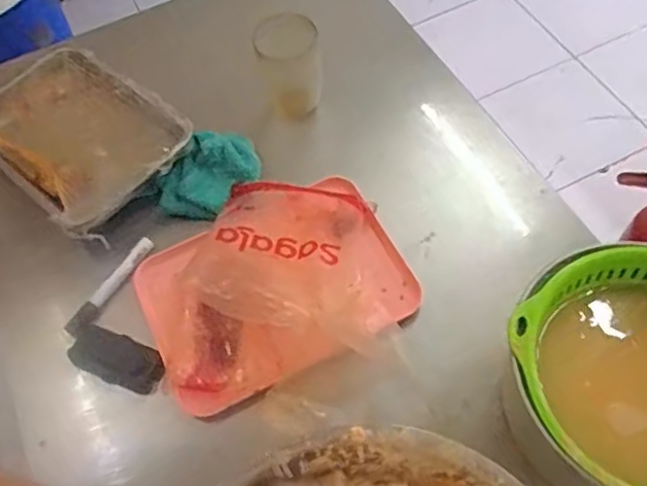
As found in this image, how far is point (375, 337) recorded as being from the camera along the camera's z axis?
2.271 feet

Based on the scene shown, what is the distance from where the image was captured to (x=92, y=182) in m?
0.793

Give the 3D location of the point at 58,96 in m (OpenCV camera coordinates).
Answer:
(-0.376, -0.208, 0.856)

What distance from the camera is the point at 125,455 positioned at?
25.87 inches

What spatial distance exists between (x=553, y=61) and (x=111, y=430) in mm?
2013

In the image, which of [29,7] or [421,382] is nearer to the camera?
[421,382]

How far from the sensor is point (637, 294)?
0.584 m

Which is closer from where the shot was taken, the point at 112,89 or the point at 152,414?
the point at 152,414

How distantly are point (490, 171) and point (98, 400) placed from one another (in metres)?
0.551

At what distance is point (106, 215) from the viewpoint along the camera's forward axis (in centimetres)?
76.5

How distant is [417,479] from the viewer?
1.818 ft

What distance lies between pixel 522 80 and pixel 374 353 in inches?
67.78

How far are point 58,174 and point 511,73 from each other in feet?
5.835

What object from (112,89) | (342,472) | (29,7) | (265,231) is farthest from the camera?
(29,7)

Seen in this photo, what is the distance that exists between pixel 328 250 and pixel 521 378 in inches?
10.69

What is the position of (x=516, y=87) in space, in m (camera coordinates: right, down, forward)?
(0.678, -0.548, 2.120)

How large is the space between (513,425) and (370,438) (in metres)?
0.207

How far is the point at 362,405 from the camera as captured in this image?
0.675 metres

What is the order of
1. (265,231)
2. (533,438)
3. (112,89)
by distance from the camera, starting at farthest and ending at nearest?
(112,89)
(265,231)
(533,438)

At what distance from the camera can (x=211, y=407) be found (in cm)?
66.5

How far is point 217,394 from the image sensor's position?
66.9 centimetres

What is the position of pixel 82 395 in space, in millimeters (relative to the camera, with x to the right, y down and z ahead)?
(-272, 173, 682)

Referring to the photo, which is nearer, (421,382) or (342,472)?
(342,472)
